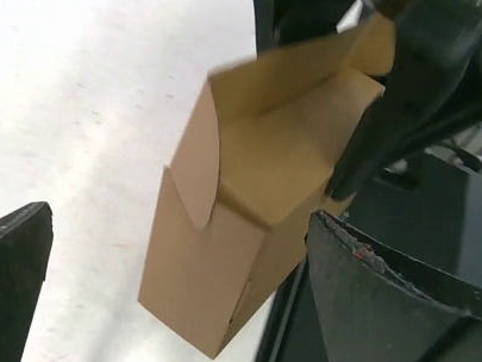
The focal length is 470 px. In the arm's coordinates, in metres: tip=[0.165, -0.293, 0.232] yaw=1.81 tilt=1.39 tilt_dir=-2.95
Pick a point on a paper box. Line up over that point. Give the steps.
Paper box: pixel (225, 230)
Spot straight below the gripper: (117, 326)
Error right in the image ≈ 0.026 m
Error up in the image ≈ 0.011 m
Image right, in the arm's axes = (cos(yaw), sin(yaw)) = (cos(1.81), sin(1.81)) = (-0.237, 0.972)
Image up, in the arm's axes = (-sin(yaw), cos(yaw)) = (-0.972, -0.237)
Move = error right * image right + error up * image up = 0.026 * (-0.237, 0.972) + 0.011 * (-0.972, -0.237) = (-0.017, 0.023) m
Goal = tip + move = (0.165, -0.293) + (-0.017, 0.023) = (0.148, -0.270) m
Length of the move = sqrt((-0.017)^2 + 0.023^2) = 0.029 m
Lined up to begin with (within 0.02 m)? 0.029 >= 0.02, so no
